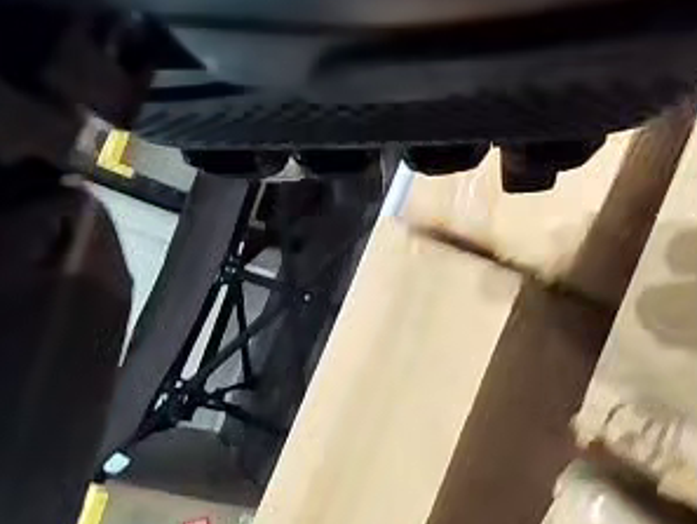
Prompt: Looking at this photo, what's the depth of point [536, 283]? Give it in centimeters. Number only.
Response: 23.6

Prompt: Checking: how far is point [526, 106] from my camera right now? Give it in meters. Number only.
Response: 0.072

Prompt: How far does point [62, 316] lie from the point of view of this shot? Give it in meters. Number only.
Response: 0.060

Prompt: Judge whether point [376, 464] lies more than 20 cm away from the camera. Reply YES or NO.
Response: YES.

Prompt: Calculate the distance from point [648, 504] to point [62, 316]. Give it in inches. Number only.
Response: 6.0

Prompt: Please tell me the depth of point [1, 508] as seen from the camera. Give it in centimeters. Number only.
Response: 6.2

